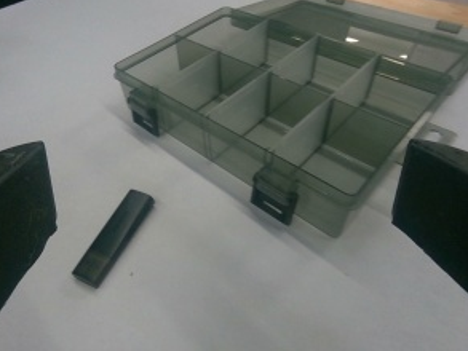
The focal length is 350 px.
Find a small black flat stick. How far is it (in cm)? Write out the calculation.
Position in the image: (115, 236)
Edge pixels: (84, 281), (143, 194)
Size in pixels = sqrt((143 - 84)**2 + (281 - 194)**2) = 105 px
Actual size ~ 5.9 cm
Distance from the camera = focal length * actual size / size in pixels = 350 * 5.9 / 105 = 19.7 cm
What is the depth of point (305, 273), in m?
0.18
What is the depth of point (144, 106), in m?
0.24
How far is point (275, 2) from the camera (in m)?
0.39
